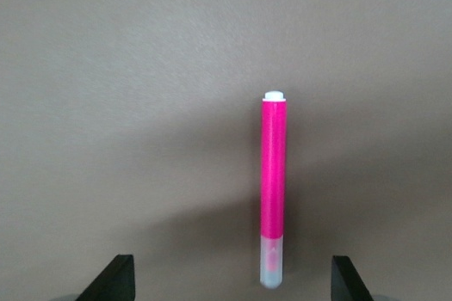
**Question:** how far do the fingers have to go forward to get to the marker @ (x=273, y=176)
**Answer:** It's 0.054 metres.

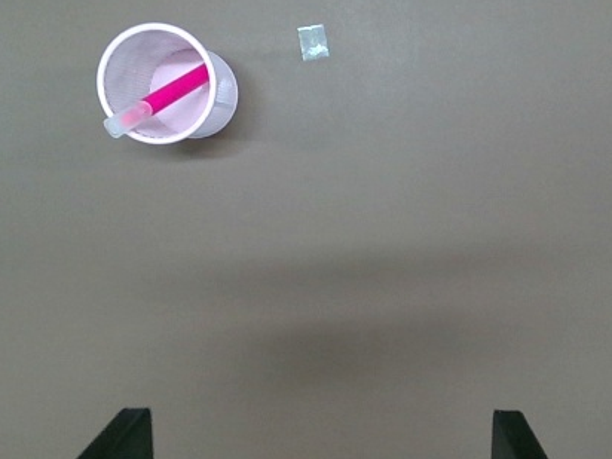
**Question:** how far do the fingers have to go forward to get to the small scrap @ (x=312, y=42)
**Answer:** It's 0.372 metres.

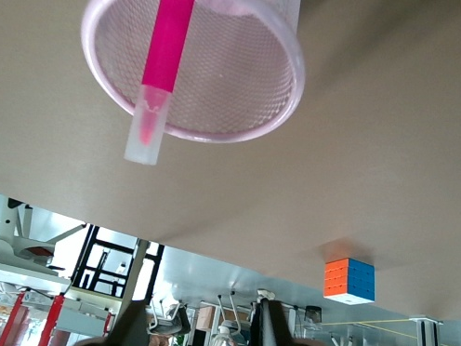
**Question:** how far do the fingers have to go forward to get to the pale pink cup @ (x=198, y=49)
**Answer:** It's 0.039 metres.

